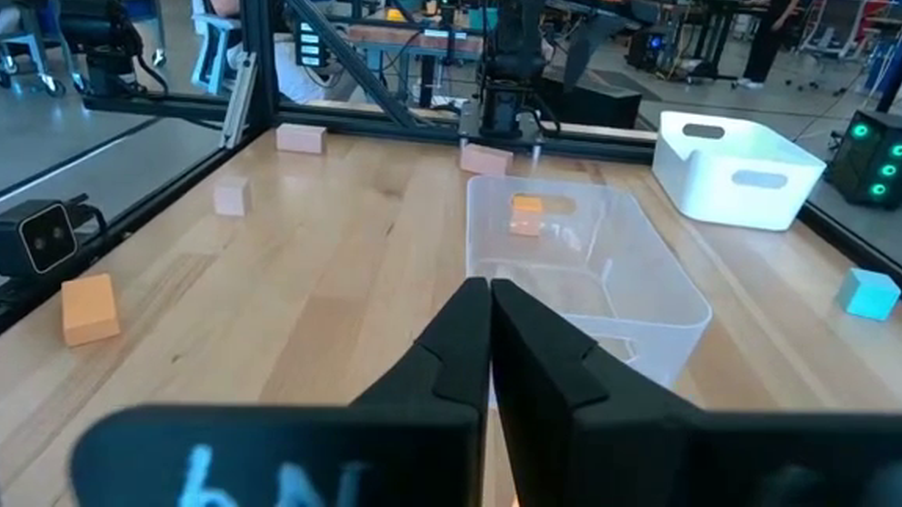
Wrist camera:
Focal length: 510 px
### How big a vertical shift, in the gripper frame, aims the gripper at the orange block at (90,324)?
Go 4.8 inches down.

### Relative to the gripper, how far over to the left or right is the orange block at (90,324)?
Roughly 9.4 inches left.

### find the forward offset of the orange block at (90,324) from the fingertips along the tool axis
About 7.4 inches.

